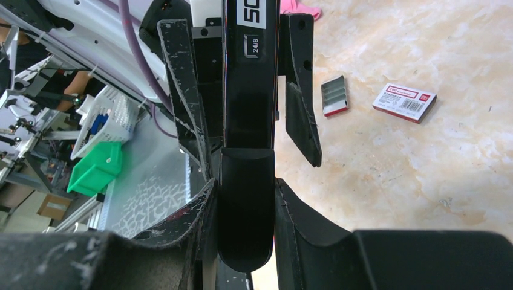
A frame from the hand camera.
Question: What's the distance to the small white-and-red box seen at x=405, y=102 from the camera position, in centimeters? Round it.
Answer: It's about 34cm away.

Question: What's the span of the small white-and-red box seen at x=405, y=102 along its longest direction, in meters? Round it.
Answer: Maybe 0.07m.

